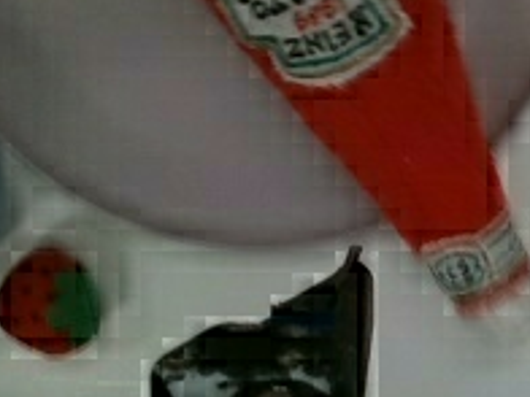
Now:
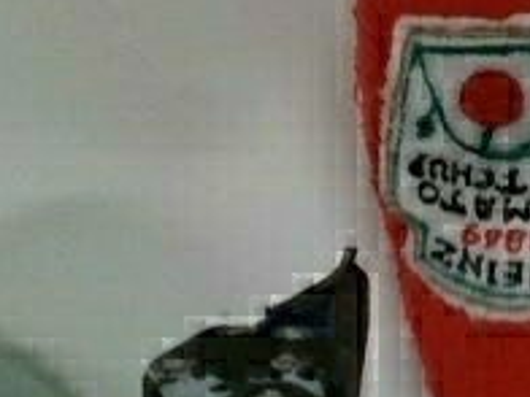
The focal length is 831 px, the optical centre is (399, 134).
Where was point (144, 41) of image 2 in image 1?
out of view
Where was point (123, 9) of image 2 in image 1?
out of view
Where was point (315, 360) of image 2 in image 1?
on the gripper
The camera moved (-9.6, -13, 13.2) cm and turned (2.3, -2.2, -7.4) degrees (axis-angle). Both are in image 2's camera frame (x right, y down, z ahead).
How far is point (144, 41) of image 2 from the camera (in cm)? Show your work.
In image 1: out of view, so can't triangulate
Depth ≈ 22.0 cm
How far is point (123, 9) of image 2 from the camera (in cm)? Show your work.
In image 1: out of view, so can't triangulate
Depth ≈ 22.0 cm
